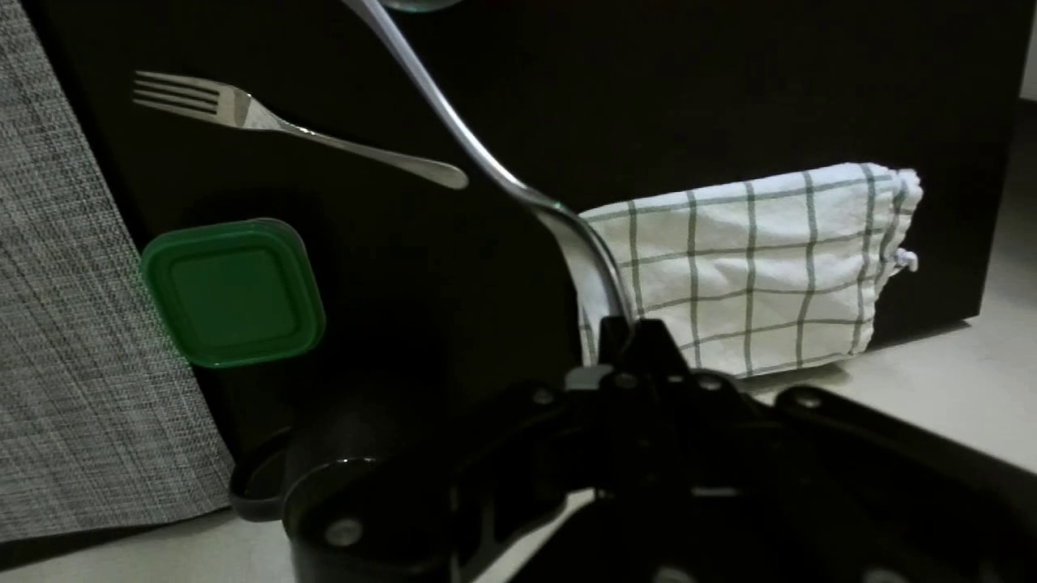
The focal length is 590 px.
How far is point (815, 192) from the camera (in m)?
0.38
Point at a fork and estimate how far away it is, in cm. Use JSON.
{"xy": [196, 98], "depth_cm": 32.4}
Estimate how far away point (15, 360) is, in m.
0.38
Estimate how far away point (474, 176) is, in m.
0.37
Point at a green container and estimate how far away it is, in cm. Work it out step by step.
Location: (228, 274)
Opposite edges: (157, 307), (314, 280)
Size in pixels = sqrt((314 - 157)^2 + (307 - 280)^2) = 159 px
Physical size ≈ 8.9 cm
Depth = focal length * physical size / size in pixels = 590 * 8.9 / 159 = 33.0 cm
